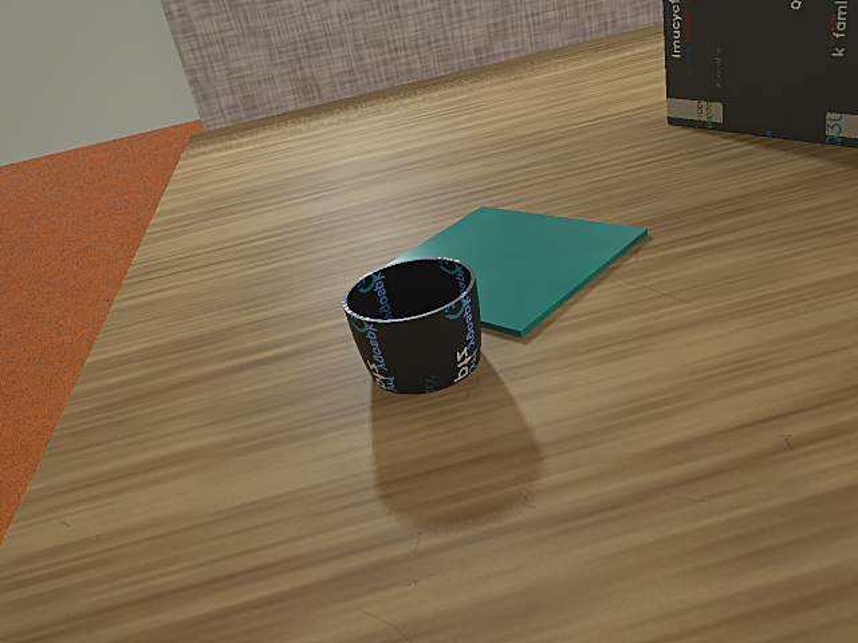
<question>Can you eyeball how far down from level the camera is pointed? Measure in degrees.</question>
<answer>around 28 deg</answer>
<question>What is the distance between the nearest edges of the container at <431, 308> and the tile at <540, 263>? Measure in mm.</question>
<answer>around 6 mm</answer>
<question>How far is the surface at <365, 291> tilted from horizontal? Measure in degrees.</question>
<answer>around 89 deg</answer>
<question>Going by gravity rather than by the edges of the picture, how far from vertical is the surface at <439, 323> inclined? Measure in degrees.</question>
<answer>around 1 deg</answer>
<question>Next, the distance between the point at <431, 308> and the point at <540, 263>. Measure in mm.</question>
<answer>around 51 mm</answer>
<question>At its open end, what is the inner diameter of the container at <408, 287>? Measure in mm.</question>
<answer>around 37 mm</answer>
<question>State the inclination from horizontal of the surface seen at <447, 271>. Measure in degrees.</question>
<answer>around 89 deg</answer>
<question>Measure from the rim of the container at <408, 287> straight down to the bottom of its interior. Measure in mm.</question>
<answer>around 22 mm</answer>
